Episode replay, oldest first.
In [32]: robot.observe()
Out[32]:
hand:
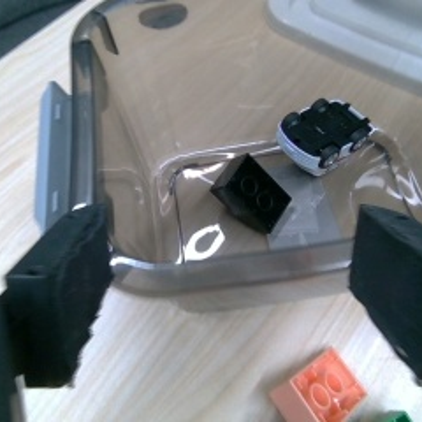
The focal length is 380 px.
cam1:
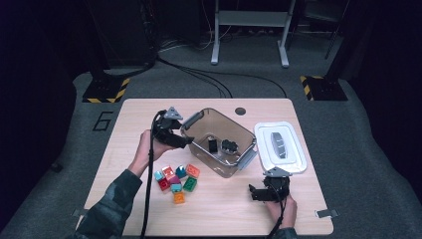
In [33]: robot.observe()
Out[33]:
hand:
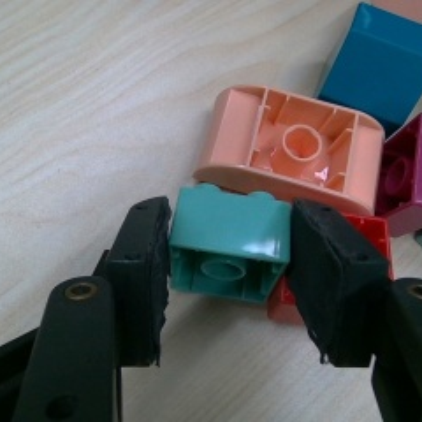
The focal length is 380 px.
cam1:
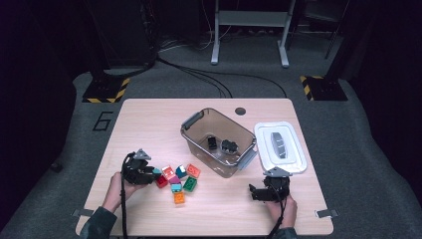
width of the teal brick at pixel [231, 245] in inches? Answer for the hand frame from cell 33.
1.0 inches
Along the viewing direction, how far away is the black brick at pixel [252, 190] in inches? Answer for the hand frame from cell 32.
10.2 inches
